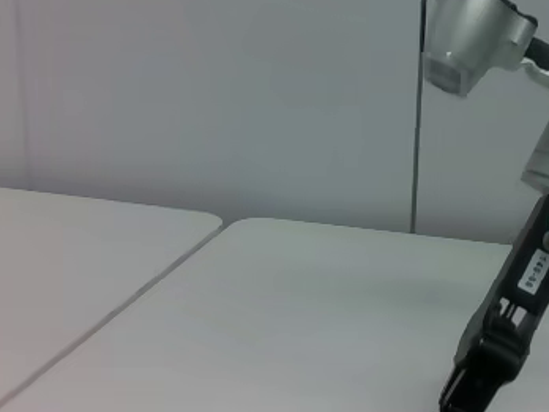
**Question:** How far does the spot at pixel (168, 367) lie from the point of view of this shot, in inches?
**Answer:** 23.8 inches

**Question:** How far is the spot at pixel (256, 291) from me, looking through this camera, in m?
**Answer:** 0.715 metres

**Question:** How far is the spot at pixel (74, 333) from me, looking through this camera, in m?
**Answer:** 0.649 metres

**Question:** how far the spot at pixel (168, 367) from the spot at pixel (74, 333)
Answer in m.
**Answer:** 0.080 metres

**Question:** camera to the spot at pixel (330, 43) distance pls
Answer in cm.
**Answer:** 83.0 centimetres

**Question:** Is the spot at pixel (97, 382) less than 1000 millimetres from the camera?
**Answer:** yes

